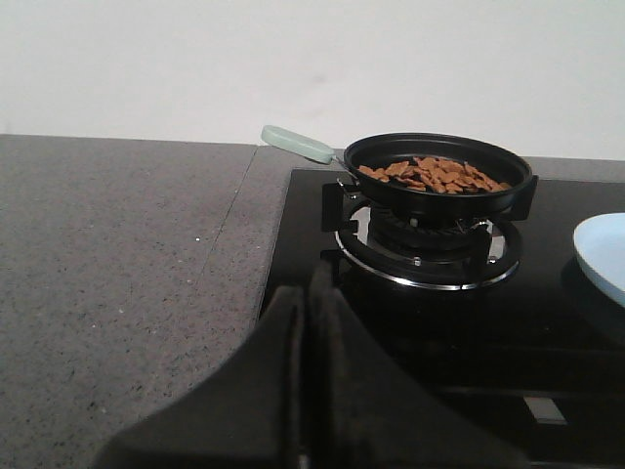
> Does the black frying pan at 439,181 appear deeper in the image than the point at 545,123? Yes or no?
No.
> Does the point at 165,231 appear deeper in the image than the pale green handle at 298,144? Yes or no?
Yes.
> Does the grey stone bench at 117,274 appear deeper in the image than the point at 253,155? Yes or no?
No.
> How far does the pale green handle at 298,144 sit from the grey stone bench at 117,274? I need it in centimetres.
About 19.5 cm.
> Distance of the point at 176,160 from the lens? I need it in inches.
About 26.1 in.
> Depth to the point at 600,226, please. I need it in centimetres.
About 47.7 cm.
